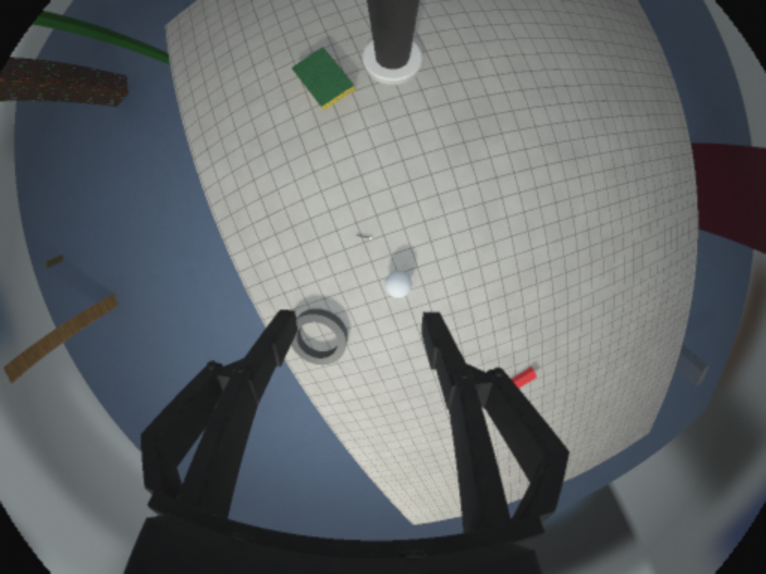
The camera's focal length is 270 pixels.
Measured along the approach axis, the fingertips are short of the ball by ten inches.
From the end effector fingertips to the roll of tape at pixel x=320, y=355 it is fifteen inches.
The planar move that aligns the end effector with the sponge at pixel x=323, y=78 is three inches to the left and ten inches up.
